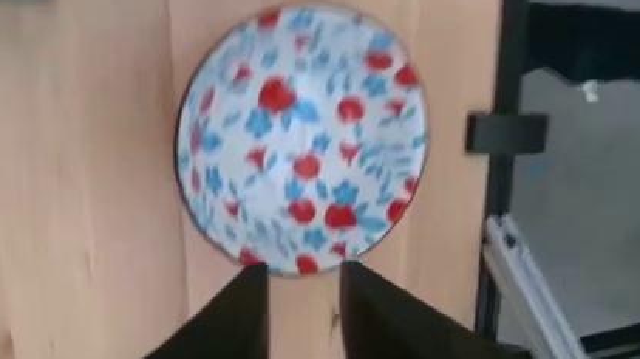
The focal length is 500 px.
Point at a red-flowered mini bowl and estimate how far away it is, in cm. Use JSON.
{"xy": [300, 135], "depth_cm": 24.7}
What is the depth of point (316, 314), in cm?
29.4
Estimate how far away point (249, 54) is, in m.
0.209
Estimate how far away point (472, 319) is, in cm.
33.5
